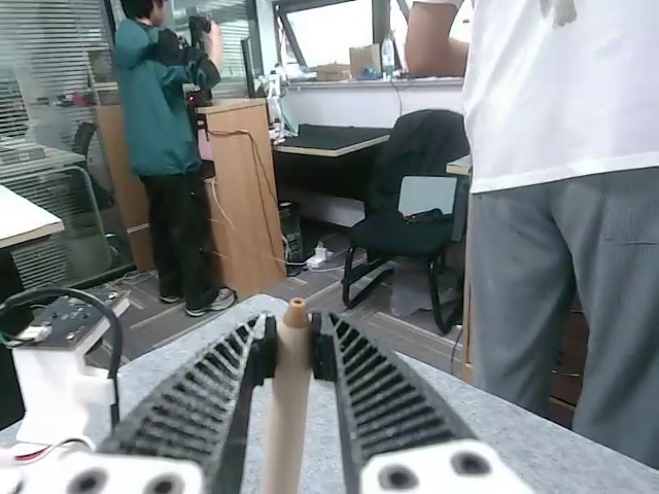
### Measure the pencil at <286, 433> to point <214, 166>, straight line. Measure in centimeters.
199.6 centimeters

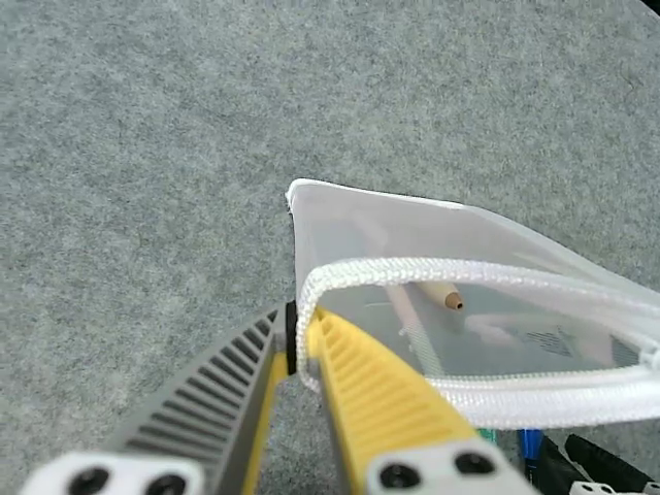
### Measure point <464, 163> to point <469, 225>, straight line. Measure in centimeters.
5.2 centimeters

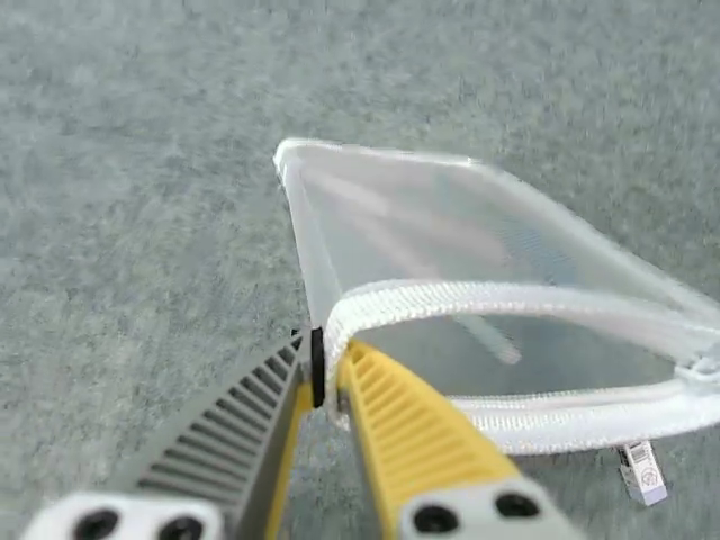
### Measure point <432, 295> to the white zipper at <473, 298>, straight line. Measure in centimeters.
1.1 centimeters

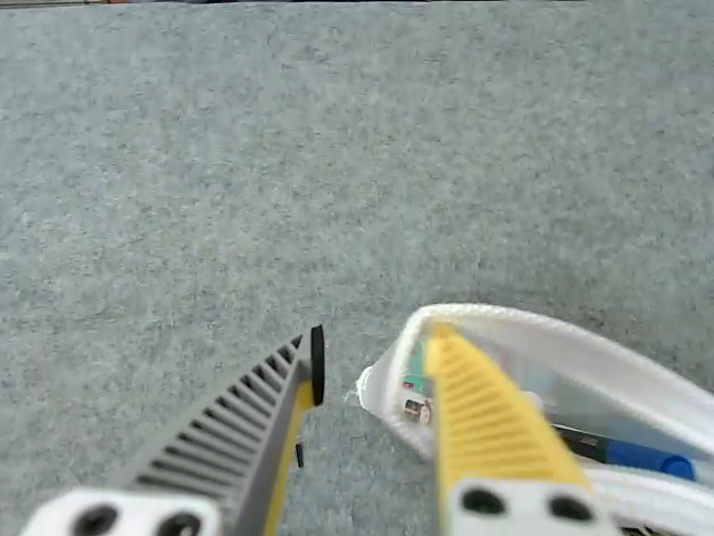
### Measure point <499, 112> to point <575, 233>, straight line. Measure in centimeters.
11.7 centimeters

